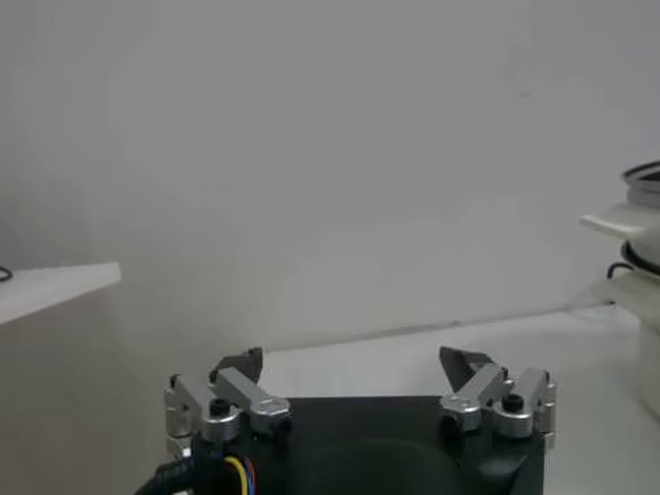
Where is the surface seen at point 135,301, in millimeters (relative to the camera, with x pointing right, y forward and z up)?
(-319, 718, -89)

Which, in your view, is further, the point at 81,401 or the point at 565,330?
the point at 81,401

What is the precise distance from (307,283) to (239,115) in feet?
0.881

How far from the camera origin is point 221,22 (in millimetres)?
616

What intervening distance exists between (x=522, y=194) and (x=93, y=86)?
25.44 inches

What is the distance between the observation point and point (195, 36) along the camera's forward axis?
0.623m

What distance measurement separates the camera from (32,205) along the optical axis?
0.697 m

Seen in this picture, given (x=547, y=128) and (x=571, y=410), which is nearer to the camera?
(x=571, y=410)

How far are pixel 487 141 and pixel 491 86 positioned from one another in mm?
73

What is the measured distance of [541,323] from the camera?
63.2 cm

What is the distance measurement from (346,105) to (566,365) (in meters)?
0.438

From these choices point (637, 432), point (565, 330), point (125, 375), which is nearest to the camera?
point (637, 432)

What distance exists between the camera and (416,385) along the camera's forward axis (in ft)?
1.725

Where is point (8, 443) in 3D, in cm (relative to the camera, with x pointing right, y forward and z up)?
(-59.0, 79.8, -35.9)

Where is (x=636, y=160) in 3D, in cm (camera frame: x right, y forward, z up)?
(42.6, 61.0, 12.0)

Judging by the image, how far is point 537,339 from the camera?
58.7cm

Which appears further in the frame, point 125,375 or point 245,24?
point 125,375

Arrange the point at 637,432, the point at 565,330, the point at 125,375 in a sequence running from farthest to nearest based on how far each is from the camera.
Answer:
the point at 125,375
the point at 565,330
the point at 637,432

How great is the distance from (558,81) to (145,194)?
2.019ft

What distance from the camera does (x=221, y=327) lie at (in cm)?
71.6

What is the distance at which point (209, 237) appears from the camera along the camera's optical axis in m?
0.684

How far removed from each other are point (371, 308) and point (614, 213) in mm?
393

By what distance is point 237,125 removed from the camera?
0.644 meters
